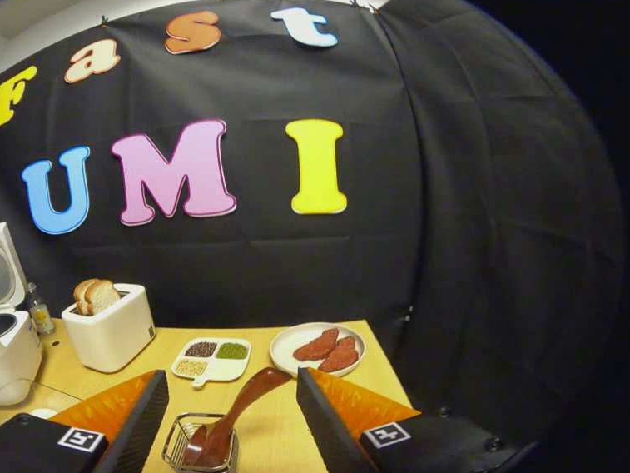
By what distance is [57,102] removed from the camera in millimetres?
489

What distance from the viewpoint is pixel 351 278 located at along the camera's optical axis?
0.821 meters

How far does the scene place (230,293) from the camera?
2.431 ft

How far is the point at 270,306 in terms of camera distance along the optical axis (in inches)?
30.42

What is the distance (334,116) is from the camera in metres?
0.736

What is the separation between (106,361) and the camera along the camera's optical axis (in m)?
0.370

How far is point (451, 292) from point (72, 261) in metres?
1.212

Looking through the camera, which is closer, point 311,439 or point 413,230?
point 311,439

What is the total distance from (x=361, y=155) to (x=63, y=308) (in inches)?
46.03

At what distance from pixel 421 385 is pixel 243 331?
65.7cm

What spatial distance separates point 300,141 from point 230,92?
26.5cm

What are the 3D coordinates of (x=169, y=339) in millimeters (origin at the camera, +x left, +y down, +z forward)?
(349, 296, 553)

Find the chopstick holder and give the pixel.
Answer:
(231, 460)

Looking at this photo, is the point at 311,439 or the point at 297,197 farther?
the point at 297,197

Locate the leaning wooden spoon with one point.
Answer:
(232, 418)

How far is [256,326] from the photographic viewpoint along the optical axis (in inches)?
30.46

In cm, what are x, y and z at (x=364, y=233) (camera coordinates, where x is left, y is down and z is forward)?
(-15.3, -1.1, 80.8)

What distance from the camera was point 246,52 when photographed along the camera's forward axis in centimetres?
64.6

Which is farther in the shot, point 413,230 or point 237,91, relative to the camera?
point 413,230
